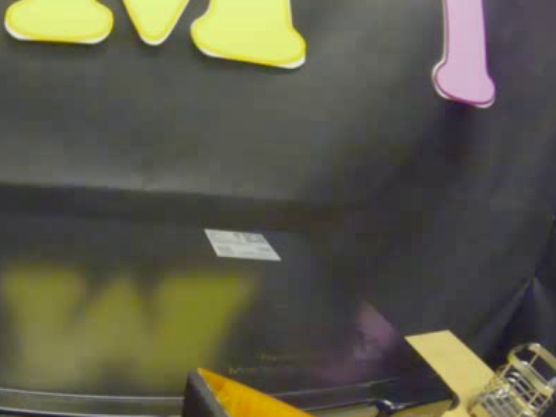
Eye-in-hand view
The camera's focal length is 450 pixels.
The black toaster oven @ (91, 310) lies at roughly 20.0 cm from the camera.
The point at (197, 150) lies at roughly 50.4 cm from the camera.
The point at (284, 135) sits 55.0 cm from the camera.
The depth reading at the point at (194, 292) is 24.7 cm.
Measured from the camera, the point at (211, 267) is 28.5 cm away.
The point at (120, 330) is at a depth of 19.1 cm.
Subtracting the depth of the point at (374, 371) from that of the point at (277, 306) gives 4.5 cm.
